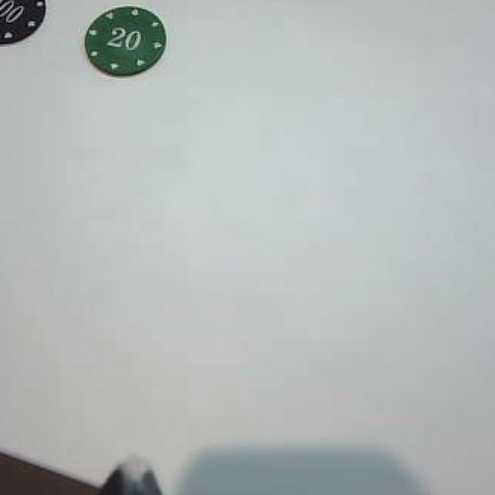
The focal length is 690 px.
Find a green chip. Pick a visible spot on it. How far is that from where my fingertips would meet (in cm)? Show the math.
Where the fingertips would meet: pixel (132, 473), depth ≈ 9.6 cm
Green chip: pixel (124, 41), depth ≈ 32.5 cm
Ahead = object depth - fingertip depth = 32.5 - 9.6 = 22.9 cm
Right of the fingertips ≈ -2.5 cm
Down from the fingertips ≈ -11.4 cm
Distance = sqrt(ahead^2 + right^2 + down^2) = sqrt(22.9^2 + (-2.5)^2 + (-11.4)^2) = 25.7 cm
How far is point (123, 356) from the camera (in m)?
0.264
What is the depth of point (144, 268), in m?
0.279
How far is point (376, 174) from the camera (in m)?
0.290
